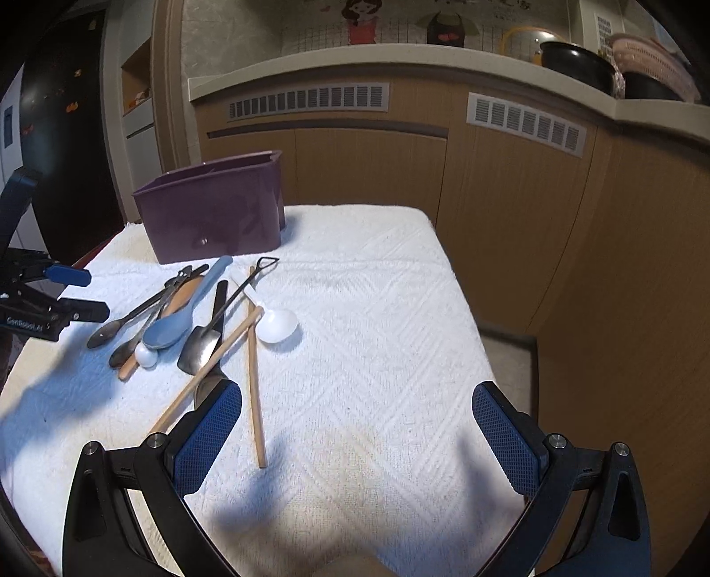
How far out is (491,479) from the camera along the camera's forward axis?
12.3 centimetres

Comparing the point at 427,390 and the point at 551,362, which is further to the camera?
the point at 551,362

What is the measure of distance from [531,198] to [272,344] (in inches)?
26.05

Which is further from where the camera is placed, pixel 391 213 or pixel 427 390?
pixel 391 213

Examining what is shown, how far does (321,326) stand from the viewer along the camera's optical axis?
8.67 inches

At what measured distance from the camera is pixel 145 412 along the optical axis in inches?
5.76

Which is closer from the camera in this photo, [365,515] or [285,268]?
[365,515]

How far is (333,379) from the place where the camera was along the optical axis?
0.601ft

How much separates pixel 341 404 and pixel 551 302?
30.70 inches

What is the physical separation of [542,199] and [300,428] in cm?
69.7

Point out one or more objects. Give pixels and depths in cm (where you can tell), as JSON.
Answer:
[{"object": "chopsticks", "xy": [255, 386], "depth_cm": 17.2}, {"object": "black pot", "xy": [573, 62]}]

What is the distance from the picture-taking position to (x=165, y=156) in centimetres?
79.9

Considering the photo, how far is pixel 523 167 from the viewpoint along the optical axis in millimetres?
502

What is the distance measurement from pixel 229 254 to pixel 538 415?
889 millimetres

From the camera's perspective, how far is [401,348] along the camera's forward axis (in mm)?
204

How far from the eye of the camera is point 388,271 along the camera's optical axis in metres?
0.27

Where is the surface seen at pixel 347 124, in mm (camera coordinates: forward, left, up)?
(625, 25, 476)

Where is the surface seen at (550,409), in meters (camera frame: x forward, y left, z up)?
(0.565, -0.528, -0.296)
